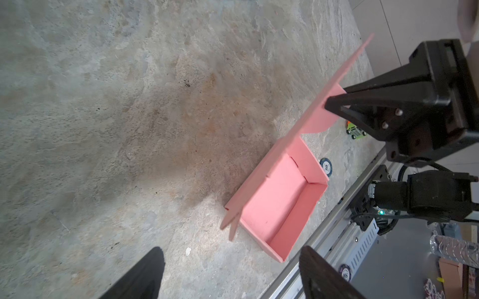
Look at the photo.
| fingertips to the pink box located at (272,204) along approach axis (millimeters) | 165 |
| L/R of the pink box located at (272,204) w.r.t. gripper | right |
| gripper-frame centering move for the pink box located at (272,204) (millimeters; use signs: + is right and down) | (74, 110) |
